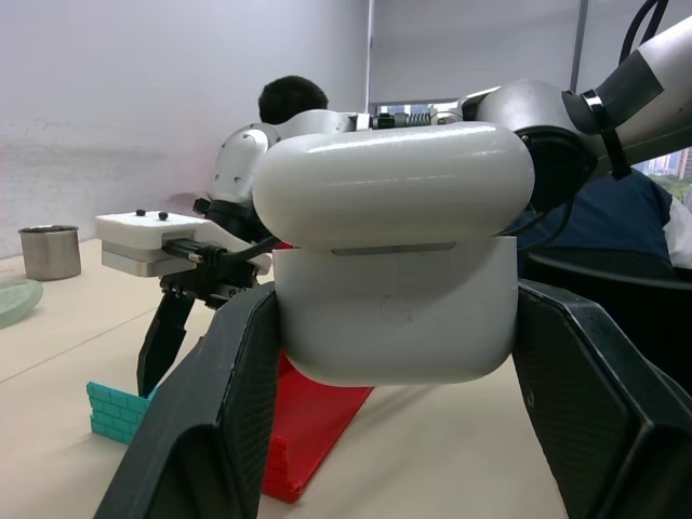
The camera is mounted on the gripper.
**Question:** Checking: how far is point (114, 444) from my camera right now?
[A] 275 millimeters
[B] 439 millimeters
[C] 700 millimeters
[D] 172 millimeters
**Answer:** [A] 275 millimeters

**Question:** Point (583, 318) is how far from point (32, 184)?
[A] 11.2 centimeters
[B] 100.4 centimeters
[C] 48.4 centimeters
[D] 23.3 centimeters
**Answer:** [B] 100.4 centimeters

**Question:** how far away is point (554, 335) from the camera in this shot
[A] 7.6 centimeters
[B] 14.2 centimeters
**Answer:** [A] 7.6 centimeters

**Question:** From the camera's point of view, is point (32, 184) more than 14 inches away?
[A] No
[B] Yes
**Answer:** [B] Yes

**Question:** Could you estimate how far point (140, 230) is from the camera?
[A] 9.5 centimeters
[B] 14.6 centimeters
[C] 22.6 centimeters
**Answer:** [C] 22.6 centimeters

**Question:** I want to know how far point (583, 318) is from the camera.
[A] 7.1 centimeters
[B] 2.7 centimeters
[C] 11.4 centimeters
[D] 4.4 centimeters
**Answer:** [A] 7.1 centimeters

